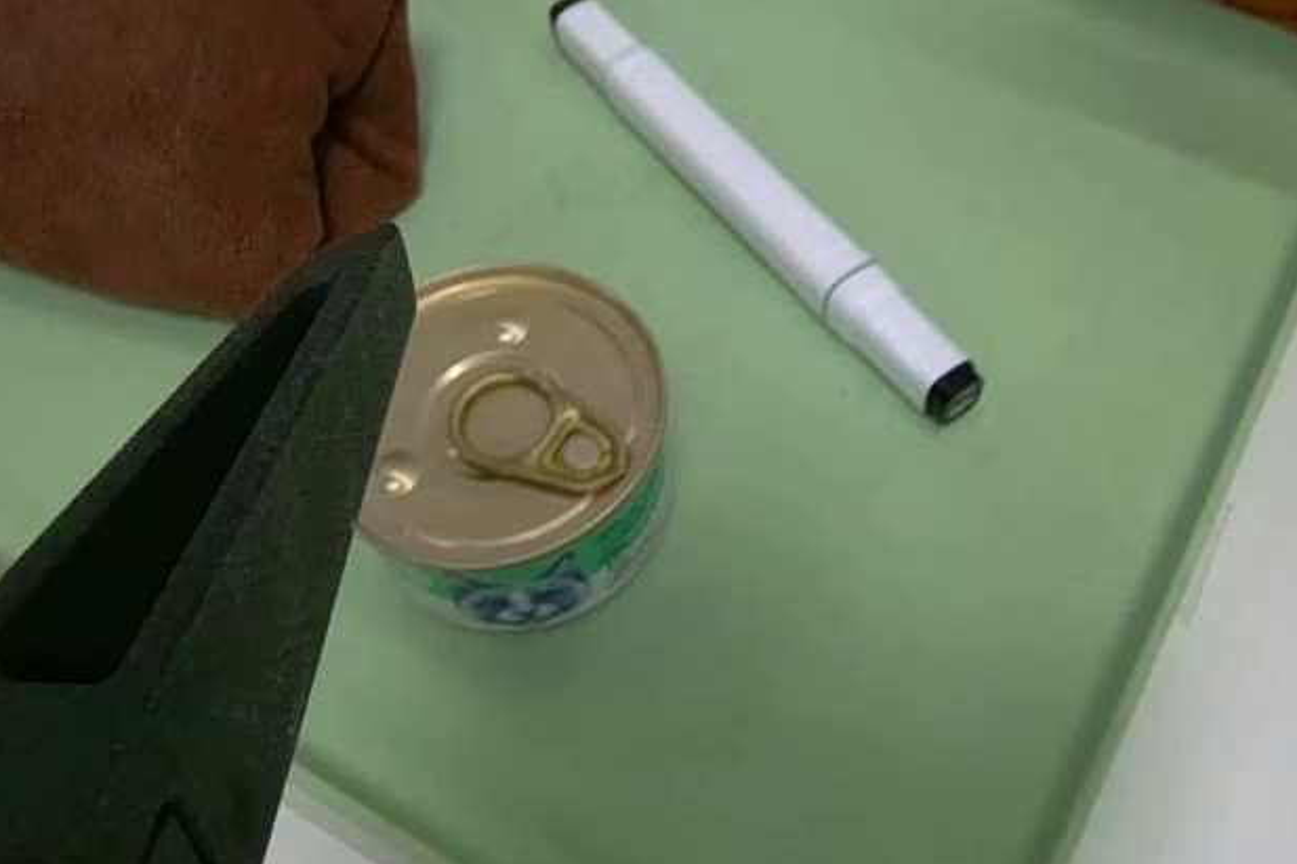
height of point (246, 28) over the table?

~6.2cm

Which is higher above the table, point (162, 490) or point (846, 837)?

point (162, 490)

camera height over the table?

~25.6cm

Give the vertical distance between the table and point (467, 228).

~0.0cm

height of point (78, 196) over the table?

~3.8cm

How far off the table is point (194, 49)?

~6.2cm

